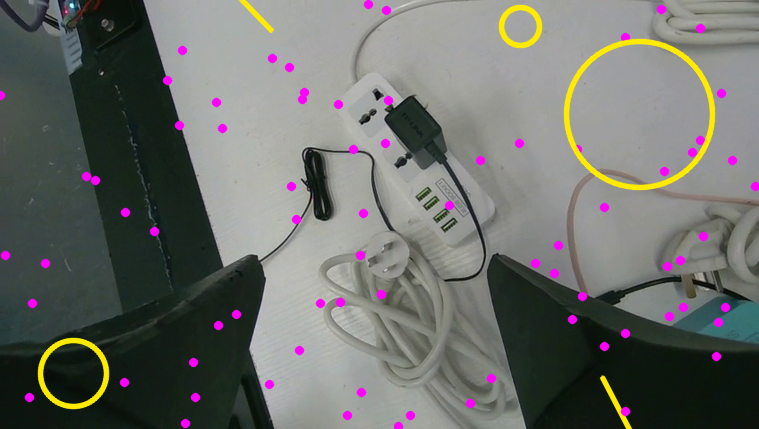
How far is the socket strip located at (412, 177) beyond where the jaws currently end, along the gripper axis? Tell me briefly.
5.4 in.
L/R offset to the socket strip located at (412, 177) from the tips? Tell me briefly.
I'd say 1.1 in right.
